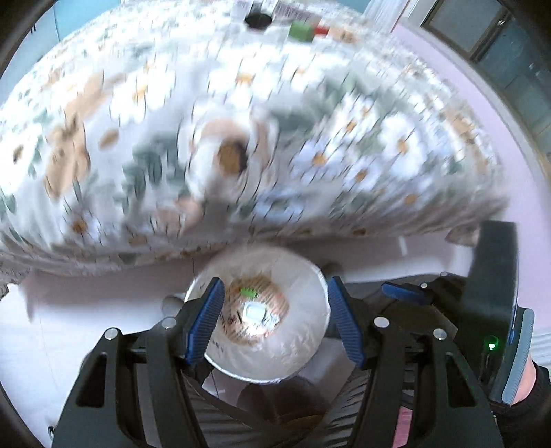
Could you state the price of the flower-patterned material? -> The price cannot be determined from the photo.
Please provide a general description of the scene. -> The view looks down past dark gripper fingers at a round white object with an open rim. A large light-coloured surface with a floral pattern fills much of the upper part of the image, and a few small objects are visible near its far edge.
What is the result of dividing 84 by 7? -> The result of dividing 84 by 7 is 12.
Would you say pixel x=424, y=194 is behind pixel x=311, y=121, depth-wise, from the camera's view? -> Yes.
Depth estimate for pixel x=263, y=107, please. (in inches) -> 5.9 inches or so.
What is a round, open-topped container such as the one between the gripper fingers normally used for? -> Holding items
For this photo, is the floral tablecloth at x=240, y=137 or the point at x=256, y=318 closer to the camera? -> That's the floral tablecloth.
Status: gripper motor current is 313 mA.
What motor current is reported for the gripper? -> The reported gripper motor current is 313 mA.
